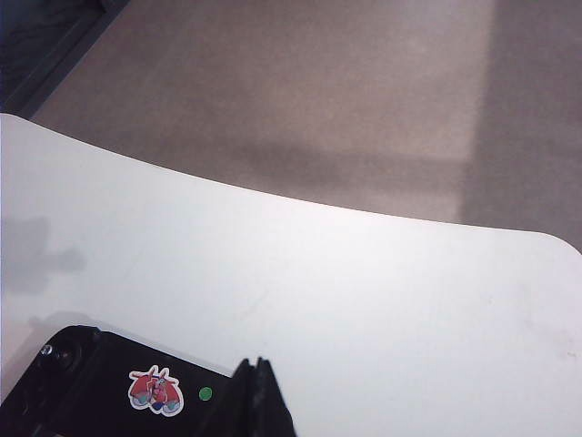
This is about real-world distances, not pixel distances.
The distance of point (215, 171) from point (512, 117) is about 99 centimeters.
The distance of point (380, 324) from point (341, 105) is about 118 centimeters.
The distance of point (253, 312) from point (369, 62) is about 137 centimeters.
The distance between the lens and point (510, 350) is 35 centimeters.
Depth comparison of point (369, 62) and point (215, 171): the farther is point (369, 62).
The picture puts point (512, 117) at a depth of 137 centimeters.
